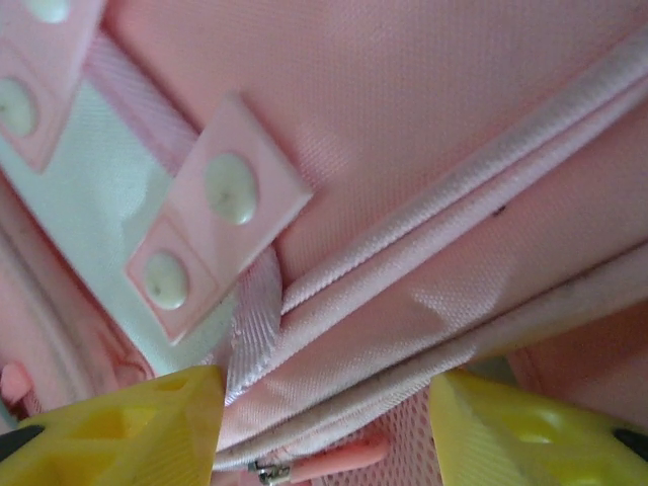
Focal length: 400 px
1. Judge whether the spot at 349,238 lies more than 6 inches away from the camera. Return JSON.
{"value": false}
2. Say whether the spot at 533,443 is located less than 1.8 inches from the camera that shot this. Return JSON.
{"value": false}
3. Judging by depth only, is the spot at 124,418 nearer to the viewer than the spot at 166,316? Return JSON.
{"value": true}
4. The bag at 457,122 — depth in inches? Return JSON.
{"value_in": 2.7}
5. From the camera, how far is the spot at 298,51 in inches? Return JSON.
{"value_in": 3.0}
